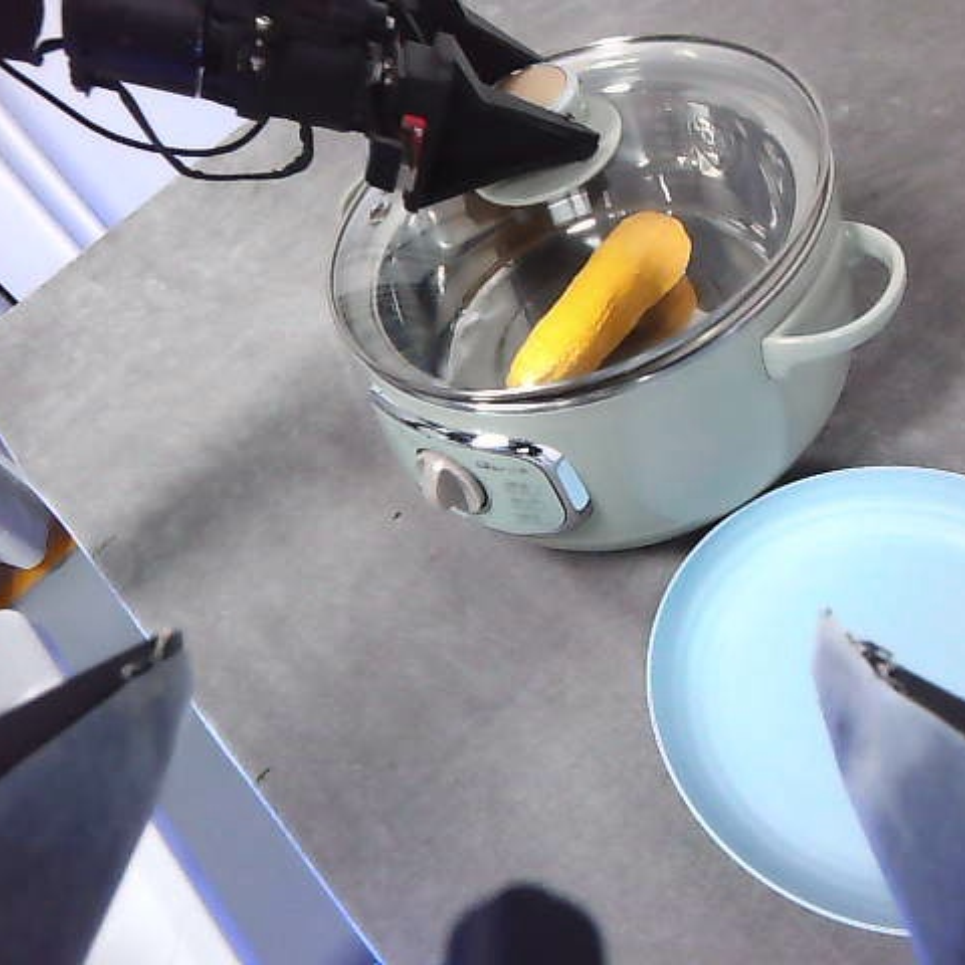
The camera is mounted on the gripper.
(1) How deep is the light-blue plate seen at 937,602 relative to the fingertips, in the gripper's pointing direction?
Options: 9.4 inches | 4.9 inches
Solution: 9.4 inches
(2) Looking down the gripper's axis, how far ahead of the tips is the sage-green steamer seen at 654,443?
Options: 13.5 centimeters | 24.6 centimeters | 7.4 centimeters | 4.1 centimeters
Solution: 24.6 centimeters
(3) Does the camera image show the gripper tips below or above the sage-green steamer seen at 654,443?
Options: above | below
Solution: below
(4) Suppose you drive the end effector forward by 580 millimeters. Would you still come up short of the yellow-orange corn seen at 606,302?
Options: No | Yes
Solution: No
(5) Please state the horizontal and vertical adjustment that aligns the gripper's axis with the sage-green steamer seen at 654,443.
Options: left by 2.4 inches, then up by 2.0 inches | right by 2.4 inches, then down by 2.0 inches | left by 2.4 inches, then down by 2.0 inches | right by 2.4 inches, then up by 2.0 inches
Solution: right by 2.4 inches, then down by 2.0 inches
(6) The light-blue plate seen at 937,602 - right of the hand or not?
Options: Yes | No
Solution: Yes
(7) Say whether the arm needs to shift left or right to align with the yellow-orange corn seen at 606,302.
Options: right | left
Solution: right
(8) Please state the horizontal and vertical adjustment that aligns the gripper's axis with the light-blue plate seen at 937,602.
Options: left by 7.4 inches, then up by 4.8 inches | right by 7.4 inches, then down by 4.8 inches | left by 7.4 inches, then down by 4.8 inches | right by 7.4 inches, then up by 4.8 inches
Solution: right by 7.4 inches, then down by 4.8 inches
